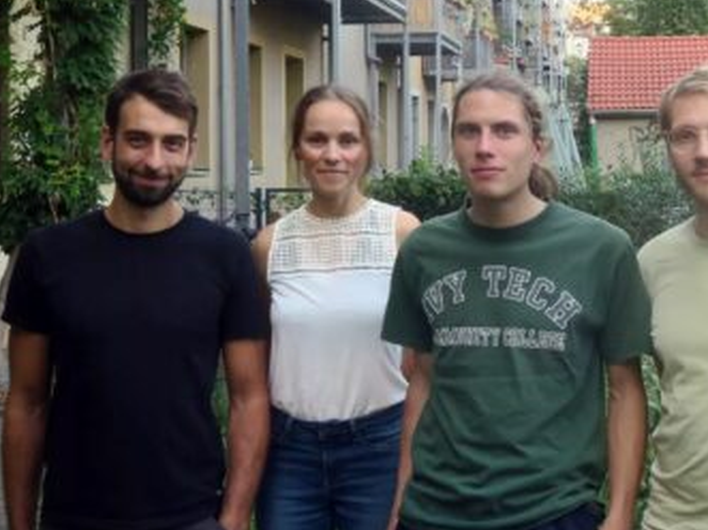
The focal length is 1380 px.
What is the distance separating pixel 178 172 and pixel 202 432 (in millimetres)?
563

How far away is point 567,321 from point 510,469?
312 millimetres

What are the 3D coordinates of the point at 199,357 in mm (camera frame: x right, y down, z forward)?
(-327, 198, 2948)

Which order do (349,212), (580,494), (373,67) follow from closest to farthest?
(580,494)
(349,212)
(373,67)

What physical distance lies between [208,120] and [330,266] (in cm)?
1436

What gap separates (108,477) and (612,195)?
13.5 m

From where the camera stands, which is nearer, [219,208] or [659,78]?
[219,208]

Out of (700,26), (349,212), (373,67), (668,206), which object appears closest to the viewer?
(349,212)

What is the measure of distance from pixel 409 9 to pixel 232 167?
31.6 feet

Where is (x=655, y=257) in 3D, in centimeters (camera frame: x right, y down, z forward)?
(63, -2, 284)

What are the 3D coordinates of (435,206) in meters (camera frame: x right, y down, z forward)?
(0.99, -0.71, 16.76)

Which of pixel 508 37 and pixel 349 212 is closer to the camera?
pixel 349 212

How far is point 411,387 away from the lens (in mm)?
3002

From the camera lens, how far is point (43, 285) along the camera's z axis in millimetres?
2932

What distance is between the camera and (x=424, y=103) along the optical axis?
111 feet

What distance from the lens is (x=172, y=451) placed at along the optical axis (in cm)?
293

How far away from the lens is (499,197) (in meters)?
2.77

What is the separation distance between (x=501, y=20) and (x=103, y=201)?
36942mm

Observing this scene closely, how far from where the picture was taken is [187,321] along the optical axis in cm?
291

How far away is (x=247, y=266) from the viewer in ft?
9.92

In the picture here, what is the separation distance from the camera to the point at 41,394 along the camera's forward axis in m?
3.04

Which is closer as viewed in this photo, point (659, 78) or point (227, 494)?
point (227, 494)

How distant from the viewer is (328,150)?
3269mm
